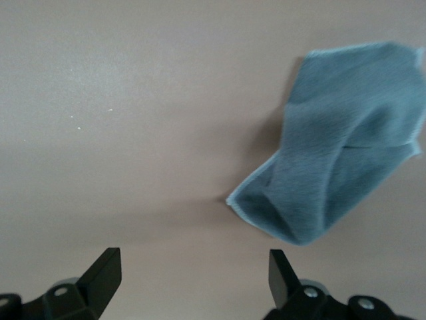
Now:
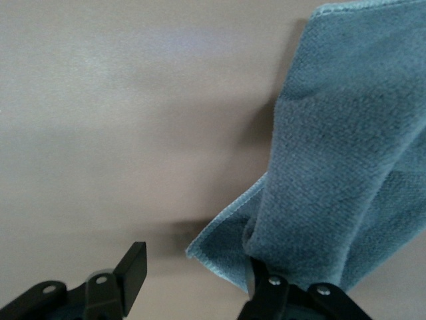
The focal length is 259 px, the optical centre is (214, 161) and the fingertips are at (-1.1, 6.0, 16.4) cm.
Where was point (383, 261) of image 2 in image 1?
[350, 209]
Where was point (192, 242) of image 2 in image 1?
[230, 195]
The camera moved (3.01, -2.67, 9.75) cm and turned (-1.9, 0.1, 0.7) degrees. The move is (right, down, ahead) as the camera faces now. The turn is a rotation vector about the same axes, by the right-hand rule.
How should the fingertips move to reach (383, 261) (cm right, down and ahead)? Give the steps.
Same point in image 1: (350, 209)
Lens distortion: small
Without the rotation = (350, 209) rotated by (1.9, -0.1, -0.7) degrees = (349, 198)
Shift in y = 198 - 261 = -63 px
Pixels from centre = 198 - 161 = 37 px
Depth = (focal length · move down - pixels from centre · move ahead) / shift = (259 · (-2.67) - 37 · 9.75) / (-63) = (-691.53 - 360.75) / (-63) = -1052.28 / (-63) = 16.7 cm
Right of the camera ≈ 11.0 cm
Down from the camera ≈ 6.6 cm
From the fingertips = (right, down, depth) - fingertips = (11.0, 6.6, 16.7) - (-1.1, 6.0, 16.4) = (12.1, 0.6, 0.3) cm
Would closing now pinch that exact spot? no
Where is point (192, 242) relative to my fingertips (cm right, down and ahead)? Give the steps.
Same point in image 1: (230, 195)
Lens distortion: small
Without the rotation = (230, 195) rotated by (1.9, -0.1, -0.7) degrees = (230, 186)
Shift in y = 186 - 242 = -56 px
Pixels from centre = 186 - 161 = 25 px
Depth = (focal length · move down - pixels from centre · move ahead) / shift = (259 · (-2.67) - 25 · 9.75) / (-56) = (-691.53 - 243.75) / (-56) = -935.28 / (-56) = 16.7 cm
Right of the camera = (x - centre x) · depth / focal length = (192 - 214) · 16.7 / 259 = -1.4 cm
Down from the camera = (y - centre y) · depth / focal length = (242 - 161) · 16.7 / 259 = 5.2 cm
From the fingertips = (right, down, depth) - fingertips = (-1.4, 5.2, 16.7) - (-1.1, 6.0, 16.4) = (-0.3, -0.8, 0.3) cm
Would closing now pinch that exact spot? yes
